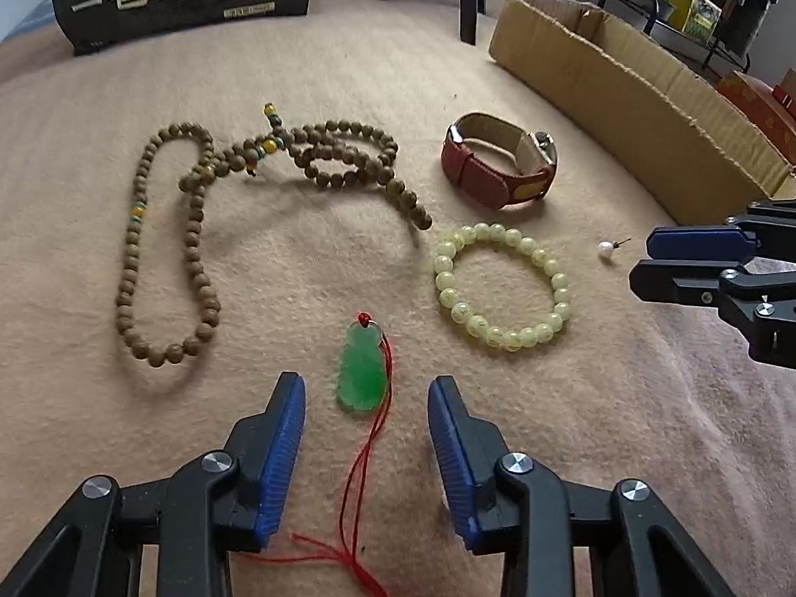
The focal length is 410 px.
- Exceeds 40 mm in width: the green pendant?
A) Yes
B) No
- B)
- please estimate depth for the green pendant
A) 137 mm
B) 613 mm
C) 289 mm
D) 64 mm
- A)
